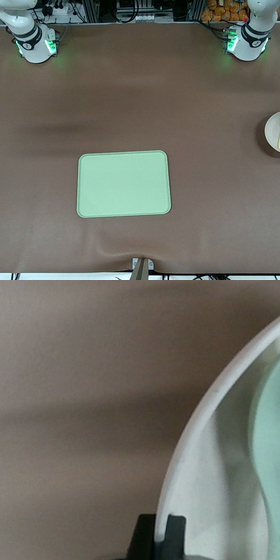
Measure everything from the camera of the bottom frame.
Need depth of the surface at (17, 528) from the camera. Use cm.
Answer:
Close to 26.1 centimetres.
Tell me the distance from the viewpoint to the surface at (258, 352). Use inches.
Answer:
5.3 inches.
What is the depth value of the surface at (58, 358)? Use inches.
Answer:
That's 8.6 inches.
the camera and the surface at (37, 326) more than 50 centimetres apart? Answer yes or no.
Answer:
no
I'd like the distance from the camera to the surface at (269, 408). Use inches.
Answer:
It's 5.8 inches away.
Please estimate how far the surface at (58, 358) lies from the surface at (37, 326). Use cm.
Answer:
That's roughly 1.9 centimetres.
